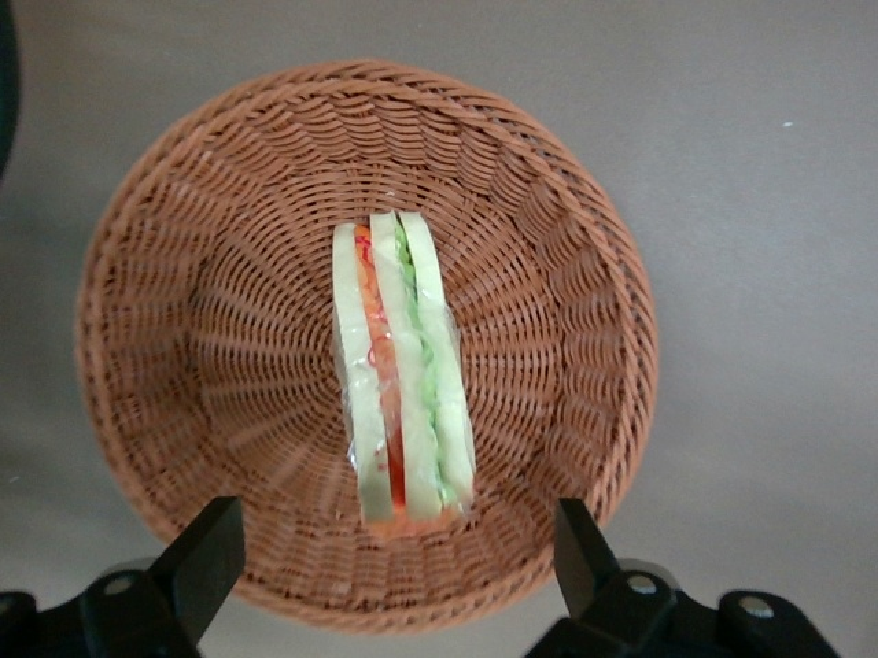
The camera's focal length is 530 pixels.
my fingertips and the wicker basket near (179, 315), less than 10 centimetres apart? Nope
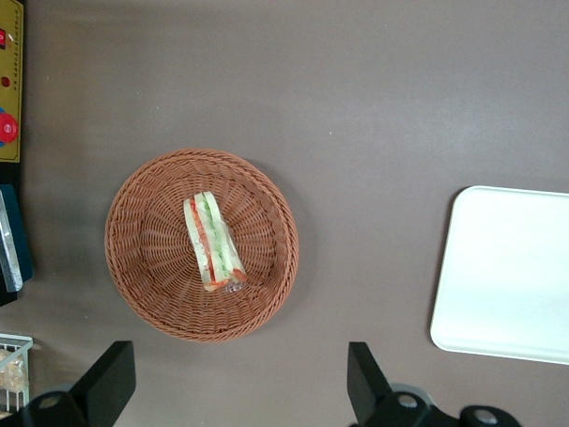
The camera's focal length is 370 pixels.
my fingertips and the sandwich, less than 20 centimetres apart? Nope
